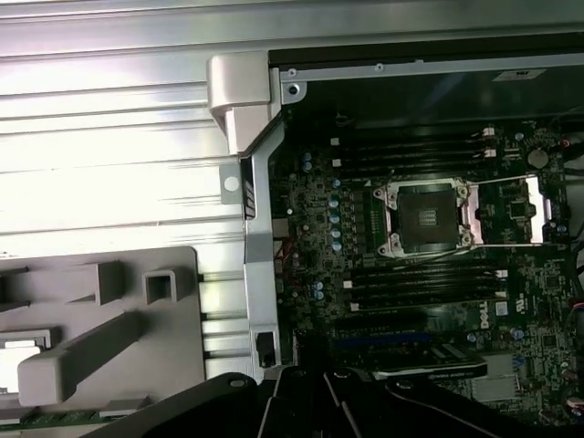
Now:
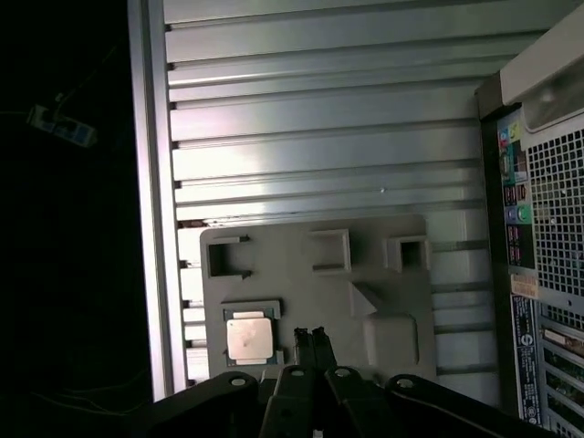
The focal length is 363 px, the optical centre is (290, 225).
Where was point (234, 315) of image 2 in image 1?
[6, 344]
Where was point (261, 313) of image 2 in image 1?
[32, 342]
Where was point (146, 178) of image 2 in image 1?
out of view
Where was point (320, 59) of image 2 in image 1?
[100, 99]
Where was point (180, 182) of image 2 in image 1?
out of view
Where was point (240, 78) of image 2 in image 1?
[24, 116]
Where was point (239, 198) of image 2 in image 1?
[23, 231]
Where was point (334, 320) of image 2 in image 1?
hidden
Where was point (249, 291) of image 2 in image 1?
[28, 320]
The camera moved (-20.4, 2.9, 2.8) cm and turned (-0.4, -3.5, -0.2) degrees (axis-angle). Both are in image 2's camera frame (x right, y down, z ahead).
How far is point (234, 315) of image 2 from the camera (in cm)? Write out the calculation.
Match in image 1: (6, 344)
Lens distortion: small
With the camera's turn undone = (6, 344) rotated by (0.4, 3.5, 0.2) degrees = (40, 335)
Shift in x = 40 - 234 = -194 px
Pixels from centre = 40 - 290 = -250 px
Depth = (focal length * move right - pixels from centre * move ahead) / shift = (363 * (-20.4) - (-250) * 2.8) / (-194) = (-7405.2 - (-700)) / (-194) = -6705.2 / (-194) = 34.6 cm
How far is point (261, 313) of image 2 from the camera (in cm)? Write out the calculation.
Match in image 1: (32, 342)
Lens distortion: small
With the camera's turn undone = (32, 342) rotated by (0.4, 3.5, 0.2) degrees = (64, 334)
Shift in x = 64 - 261 = -197 px
Pixels from centre = 64 - 290 = -226 px
Depth = (focal length * move right - pixels from centre * move ahead) / shift = (363 * (-20.4) - (-226) * 2.8) / (-197) = (-7405.2 - (-632.8)) / (-197) = -6772.4 / (-197) = 34.4 cm
